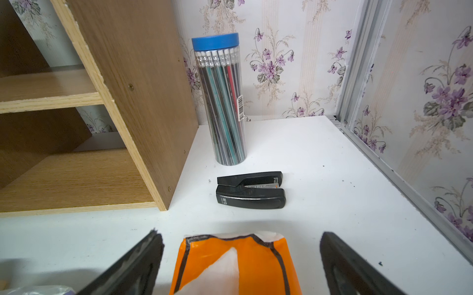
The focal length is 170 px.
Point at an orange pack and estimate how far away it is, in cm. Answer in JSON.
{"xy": [232, 264], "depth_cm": 11.8}
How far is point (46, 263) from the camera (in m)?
0.206
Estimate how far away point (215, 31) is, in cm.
40.3
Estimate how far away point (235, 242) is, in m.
0.137
